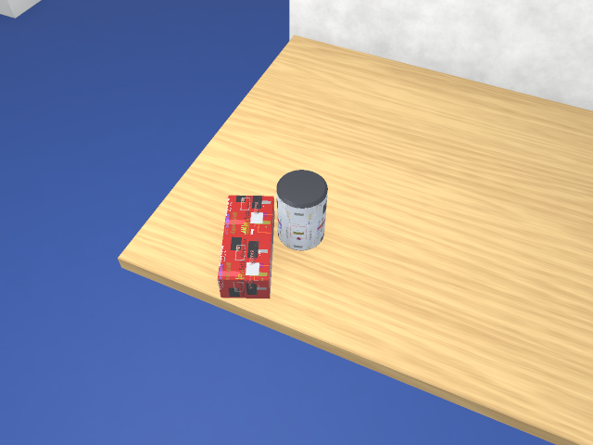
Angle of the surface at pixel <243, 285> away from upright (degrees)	0
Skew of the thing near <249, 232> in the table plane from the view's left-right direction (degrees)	89
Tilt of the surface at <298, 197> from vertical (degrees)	90
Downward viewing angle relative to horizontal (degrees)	51
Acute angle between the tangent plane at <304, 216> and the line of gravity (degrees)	0
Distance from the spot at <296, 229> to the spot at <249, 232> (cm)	7
